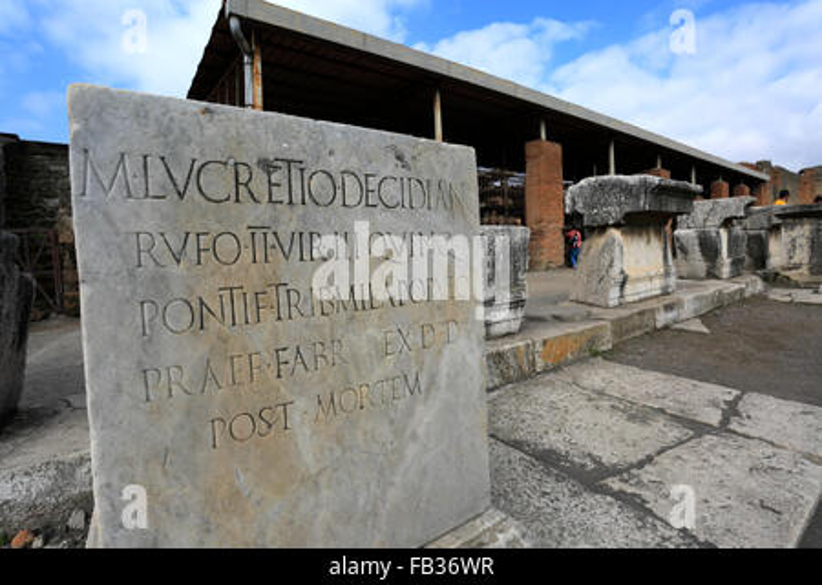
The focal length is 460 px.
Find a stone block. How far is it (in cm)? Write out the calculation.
Position in the image: (505, 278)
Edge pixels: (503, 335), (506, 225)
Size in the image = √((506 - 503)² + (335 - 225)²) = 110 px
Actual size ≈ 84.8 cm
Distance = focal length · actual size / size in the image = 460 · 84.8 / 110 = 354.6 cm
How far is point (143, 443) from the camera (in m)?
1.49
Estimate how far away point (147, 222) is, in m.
1.49
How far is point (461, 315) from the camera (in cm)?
198.9
